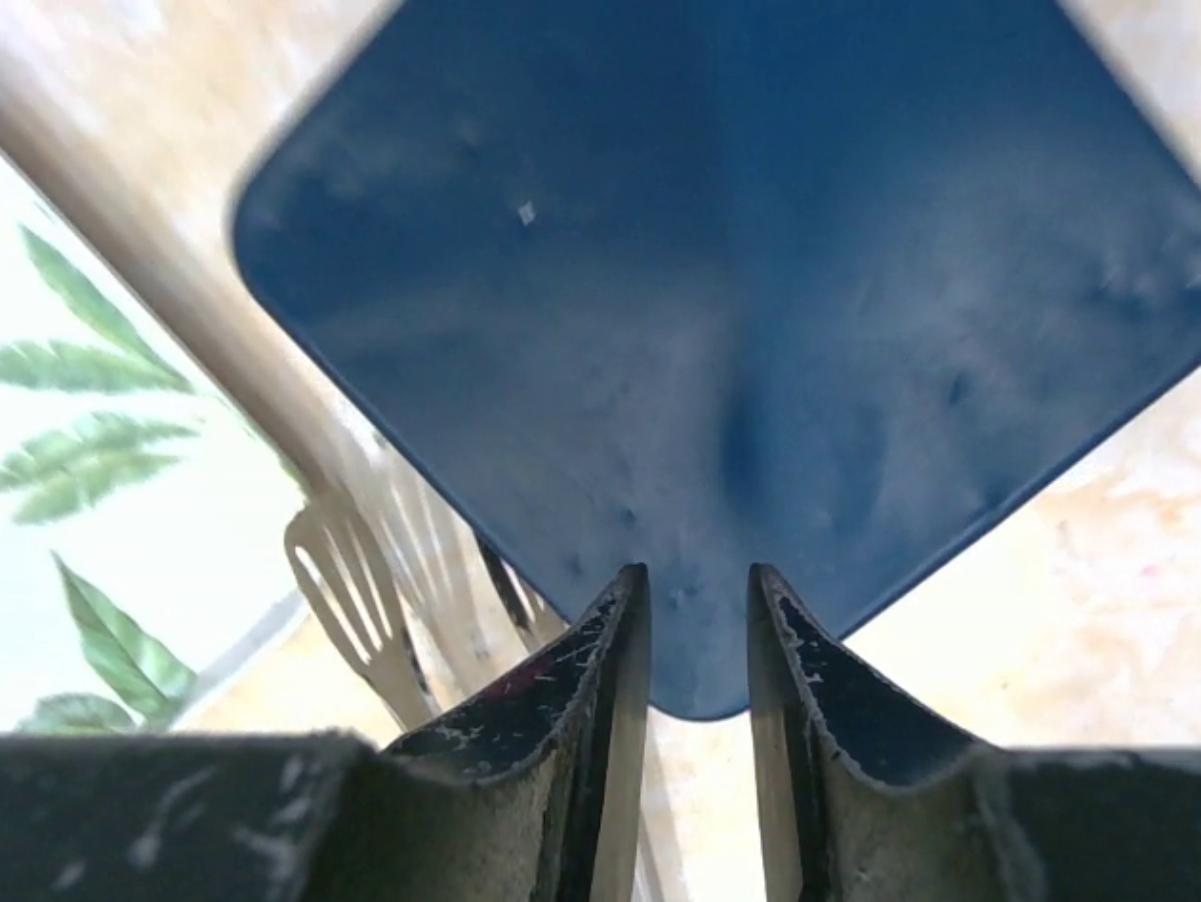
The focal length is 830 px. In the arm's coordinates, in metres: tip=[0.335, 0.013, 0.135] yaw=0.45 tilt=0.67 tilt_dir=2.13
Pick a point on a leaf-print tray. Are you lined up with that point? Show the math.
Leaf-print tray: pixel (105, 494)
Spot straight below the gripper: (722, 500)
Error right in the image ~ -0.218 m
Error up in the image ~ -0.020 m
Image right, in the arm's axes = (cos(yaw), sin(yaw)) = (cos(0.45), sin(0.45)) = (0.900, 0.435)
Image up, in the arm's axes = (-sin(yaw), cos(yaw)) = (-0.435, 0.900)
Move = error right * image right + error up * image up = -0.218 * (0.900, 0.435) + (-0.020) * (-0.435, 0.900) = (-0.188, -0.113) m
Target = tip + move = (0.335, 0.013) + (-0.188, -0.113) = (0.147, -0.100) m
Length of the move = sqrt((-0.188)**2 + (-0.113)**2) = 0.219 m
Lined up (within 0.02 m)? 0.219 >= 0.02, so no
